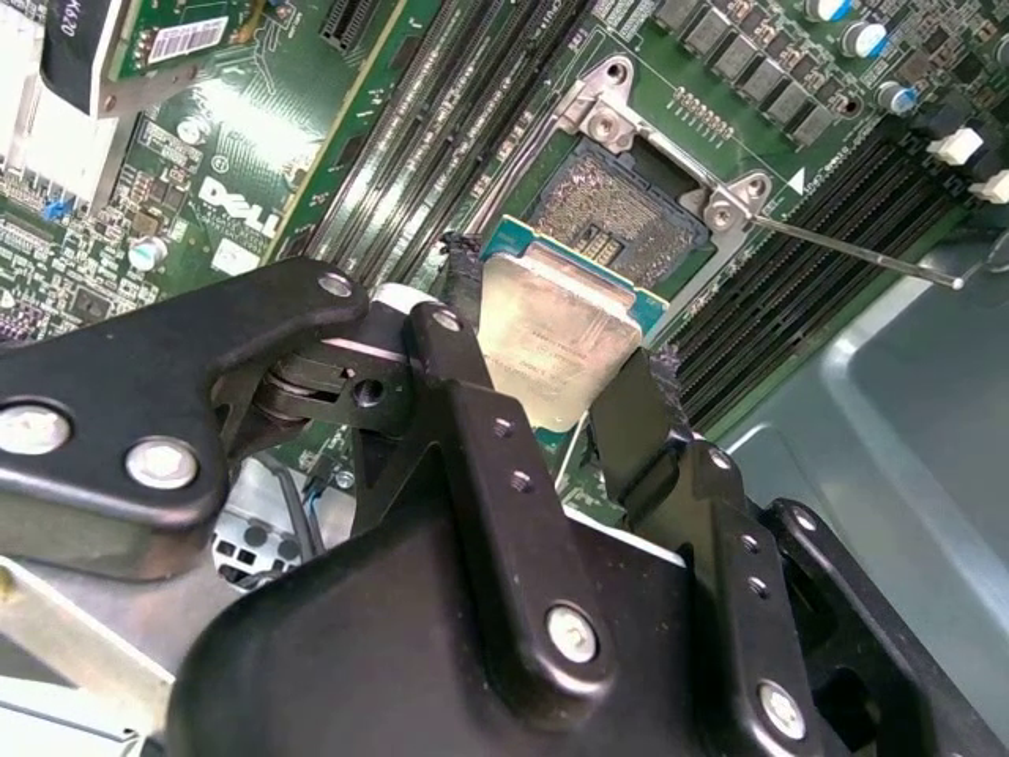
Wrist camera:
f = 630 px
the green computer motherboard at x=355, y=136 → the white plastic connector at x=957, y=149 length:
16.2cm.
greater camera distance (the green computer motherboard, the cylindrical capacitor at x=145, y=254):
The cylindrical capacitor.
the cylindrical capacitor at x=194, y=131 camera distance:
18.1cm.
